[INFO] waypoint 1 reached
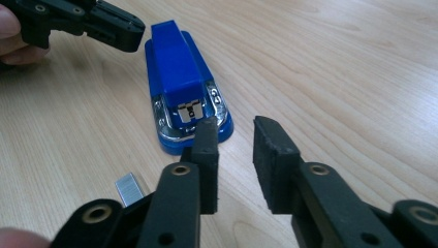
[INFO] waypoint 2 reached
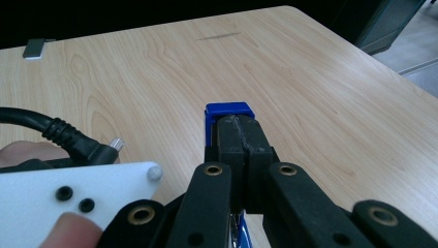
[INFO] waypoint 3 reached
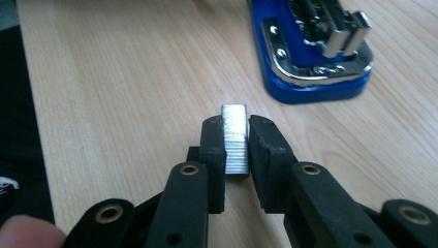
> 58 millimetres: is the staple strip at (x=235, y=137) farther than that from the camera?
Yes
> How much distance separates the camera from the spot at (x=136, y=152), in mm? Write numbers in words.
One hundred sixteen millimetres
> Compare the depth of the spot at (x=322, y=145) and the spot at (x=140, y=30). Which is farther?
The spot at (x=140, y=30)
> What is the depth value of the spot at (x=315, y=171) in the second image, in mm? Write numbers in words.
Two hundred forty-two millimetres
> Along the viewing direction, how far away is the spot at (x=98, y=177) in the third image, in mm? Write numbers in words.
One hundred ten millimetres
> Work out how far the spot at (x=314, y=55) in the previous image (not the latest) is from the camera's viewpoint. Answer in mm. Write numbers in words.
Three hundred ninety-five millimetres
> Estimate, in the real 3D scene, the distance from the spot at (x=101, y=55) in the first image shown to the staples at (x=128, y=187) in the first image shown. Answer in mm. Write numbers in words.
One hundred sixty-three millimetres
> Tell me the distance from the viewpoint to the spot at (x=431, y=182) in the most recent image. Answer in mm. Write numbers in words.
One hundred five millimetres
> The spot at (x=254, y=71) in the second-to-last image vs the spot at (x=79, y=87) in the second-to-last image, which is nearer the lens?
The spot at (x=79, y=87) in the second-to-last image
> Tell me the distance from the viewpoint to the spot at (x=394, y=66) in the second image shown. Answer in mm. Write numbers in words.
One thousand five hundred ninety-five millimetres
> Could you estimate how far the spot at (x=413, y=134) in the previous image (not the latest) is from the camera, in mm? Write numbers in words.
Two hundred ninety millimetres
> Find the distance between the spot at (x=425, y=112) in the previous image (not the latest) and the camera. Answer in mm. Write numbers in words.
Three hundred twenty-one millimetres
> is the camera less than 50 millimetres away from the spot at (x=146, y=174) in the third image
No
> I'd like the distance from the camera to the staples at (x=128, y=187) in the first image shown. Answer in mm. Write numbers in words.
One hundred fifty-one millimetres
